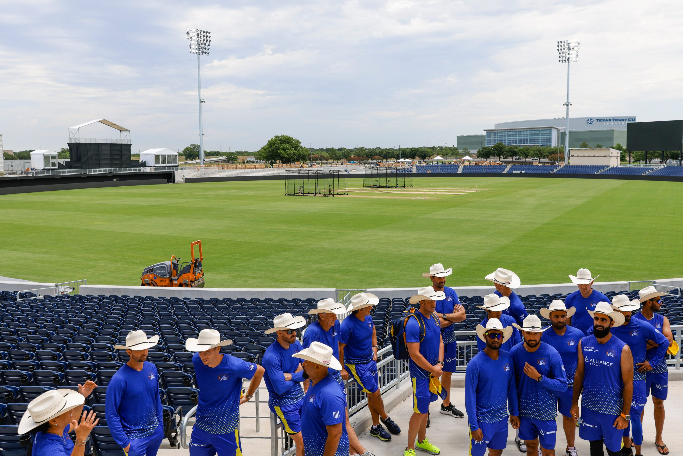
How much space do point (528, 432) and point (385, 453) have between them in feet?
5.94

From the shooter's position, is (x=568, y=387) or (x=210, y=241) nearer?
(x=568, y=387)

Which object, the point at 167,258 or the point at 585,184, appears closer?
the point at 167,258

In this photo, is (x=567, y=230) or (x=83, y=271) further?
(x=567, y=230)

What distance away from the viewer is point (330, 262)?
2392 cm

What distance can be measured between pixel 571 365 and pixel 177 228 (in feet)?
104

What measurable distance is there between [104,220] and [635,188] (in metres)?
61.3

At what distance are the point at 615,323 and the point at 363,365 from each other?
3173mm

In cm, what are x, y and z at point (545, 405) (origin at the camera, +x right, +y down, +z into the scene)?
(224, 195, 572)

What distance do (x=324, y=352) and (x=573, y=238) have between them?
27.7 meters

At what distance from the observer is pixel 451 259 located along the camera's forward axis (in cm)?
2414

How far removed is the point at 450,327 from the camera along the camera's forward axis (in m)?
7.68

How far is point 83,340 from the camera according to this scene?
11.0 metres

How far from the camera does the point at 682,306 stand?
505 inches

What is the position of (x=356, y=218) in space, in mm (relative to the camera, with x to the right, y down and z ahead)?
(1124, -704, 39250)

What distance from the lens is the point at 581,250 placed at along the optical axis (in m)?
25.7

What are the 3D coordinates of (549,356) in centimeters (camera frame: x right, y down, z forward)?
(227, 140, 568)

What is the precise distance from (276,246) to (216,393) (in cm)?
2279

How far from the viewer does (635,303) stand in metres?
6.78

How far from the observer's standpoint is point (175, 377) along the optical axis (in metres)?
8.00

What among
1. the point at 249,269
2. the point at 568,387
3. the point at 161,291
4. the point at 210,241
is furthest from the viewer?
the point at 210,241

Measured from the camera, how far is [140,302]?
15.7 metres

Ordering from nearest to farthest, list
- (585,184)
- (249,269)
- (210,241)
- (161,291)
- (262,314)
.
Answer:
1. (262,314)
2. (161,291)
3. (249,269)
4. (210,241)
5. (585,184)
